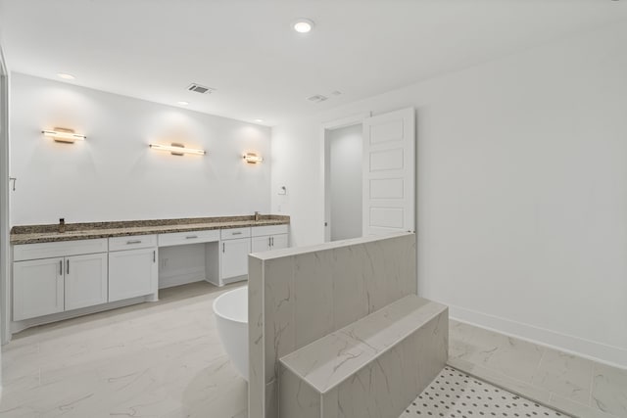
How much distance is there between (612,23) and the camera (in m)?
2.18

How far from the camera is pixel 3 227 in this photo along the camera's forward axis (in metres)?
2.42

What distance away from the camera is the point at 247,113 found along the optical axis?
4453 millimetres

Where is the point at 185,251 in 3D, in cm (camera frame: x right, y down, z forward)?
(-190, 63, 430)

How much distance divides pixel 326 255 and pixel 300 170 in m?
3.33

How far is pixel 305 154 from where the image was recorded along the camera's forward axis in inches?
185

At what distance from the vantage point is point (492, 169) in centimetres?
278

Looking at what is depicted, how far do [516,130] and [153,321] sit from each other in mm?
4012

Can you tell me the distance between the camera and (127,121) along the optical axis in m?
3.79

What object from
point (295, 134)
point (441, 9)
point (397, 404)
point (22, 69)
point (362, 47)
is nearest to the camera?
point (397, 404)

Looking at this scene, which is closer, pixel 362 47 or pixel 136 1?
pixel 136 1

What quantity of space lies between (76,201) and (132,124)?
3.85 ft

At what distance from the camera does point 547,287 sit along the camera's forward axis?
2492 millimetres

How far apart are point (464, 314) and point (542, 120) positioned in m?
1.96

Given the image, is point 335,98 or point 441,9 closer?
point 441,9

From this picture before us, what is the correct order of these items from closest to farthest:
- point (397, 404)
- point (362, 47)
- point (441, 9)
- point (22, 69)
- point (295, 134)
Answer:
point (397, 404) → point (441, 9) → point (362, 47) → point (22, 69) → point (295, 134)

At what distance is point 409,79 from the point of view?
10.5 feet

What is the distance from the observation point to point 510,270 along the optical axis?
269cm

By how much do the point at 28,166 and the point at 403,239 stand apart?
3.98m

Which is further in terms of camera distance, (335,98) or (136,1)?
(335,98)

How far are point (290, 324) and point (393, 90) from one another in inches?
121

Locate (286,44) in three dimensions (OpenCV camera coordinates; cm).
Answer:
(-23, -140, 246)

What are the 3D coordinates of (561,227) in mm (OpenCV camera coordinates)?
(2082, 156, 2420)
